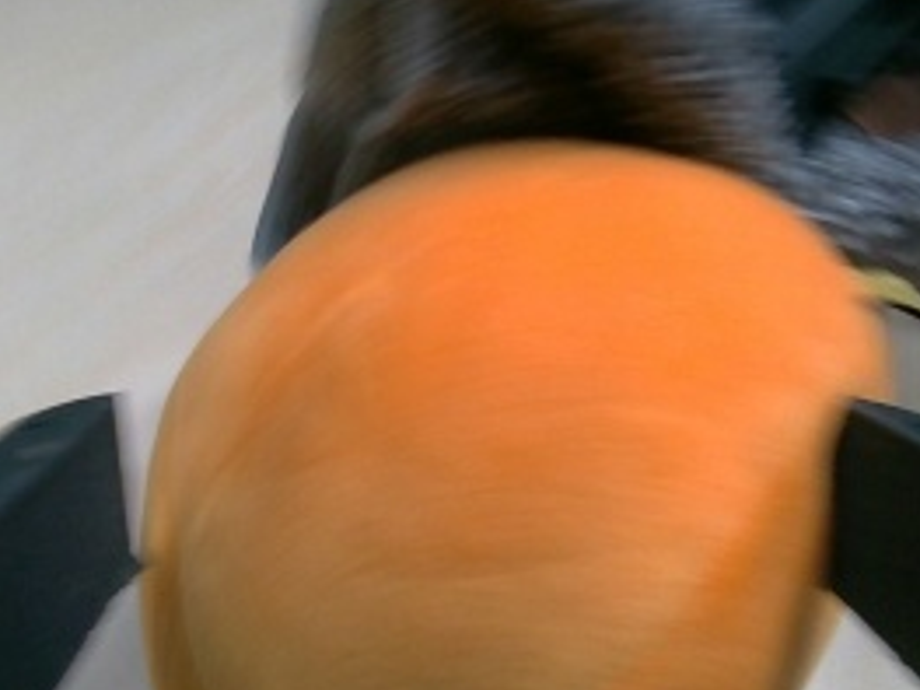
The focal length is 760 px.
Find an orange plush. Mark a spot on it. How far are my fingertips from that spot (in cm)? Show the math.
Where the fingertips would meet: at (467, 425), depth ≈ 11.4 cm
Orange plush: at (522, 383), depth ≈ 7.7 cm
Forward = object depth - fingertip depth = 7.7 - 11.4 = -3.7 cm
Right of the fingertips ≈ 0.3 cm
Down from the fingertips ≈ -0.7 cm
Distance = sqrt(forward^2 + right^2 + down^2) = sqrt((-3.7)^2 + 0.3^2 + (-0.7)^2) = 3.8 cm
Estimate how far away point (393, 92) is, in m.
0.115
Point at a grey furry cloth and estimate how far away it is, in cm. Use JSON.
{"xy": [480, 50], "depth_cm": 10.9}
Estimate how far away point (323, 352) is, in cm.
8.3
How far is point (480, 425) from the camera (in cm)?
7.6
